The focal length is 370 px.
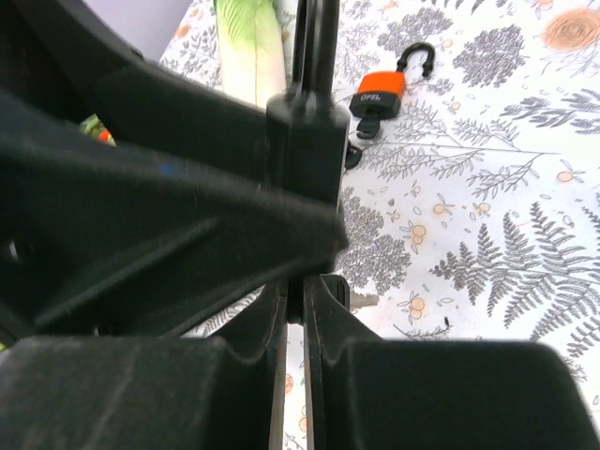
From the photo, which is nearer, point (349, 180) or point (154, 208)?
point (154, 208)

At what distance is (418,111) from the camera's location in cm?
34.0

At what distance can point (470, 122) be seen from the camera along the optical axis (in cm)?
31.1

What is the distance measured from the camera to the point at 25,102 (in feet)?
0.368

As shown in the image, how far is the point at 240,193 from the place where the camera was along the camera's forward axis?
8.9 cm

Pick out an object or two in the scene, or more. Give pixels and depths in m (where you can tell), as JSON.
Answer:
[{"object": "dark key", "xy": [297, 282]}, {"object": "small orange padlock", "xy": [383, 92], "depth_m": 0.339}]

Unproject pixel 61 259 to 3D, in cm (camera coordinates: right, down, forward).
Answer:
(-5.8, 0.7, 8.9)

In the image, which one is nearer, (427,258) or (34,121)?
(34,121)

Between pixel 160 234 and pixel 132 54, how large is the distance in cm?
8.7

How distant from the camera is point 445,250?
288mm

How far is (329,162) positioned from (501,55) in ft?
0.989

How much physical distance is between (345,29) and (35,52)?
14.82 inches

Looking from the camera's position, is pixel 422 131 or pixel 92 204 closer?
pixel 92 204

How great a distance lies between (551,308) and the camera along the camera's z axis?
24.0 cm

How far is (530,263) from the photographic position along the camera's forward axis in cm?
25.5

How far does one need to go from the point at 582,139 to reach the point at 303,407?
0.297 metres

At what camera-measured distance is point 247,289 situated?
0.338ft

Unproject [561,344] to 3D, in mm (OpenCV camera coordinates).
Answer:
(166, 74, 232)
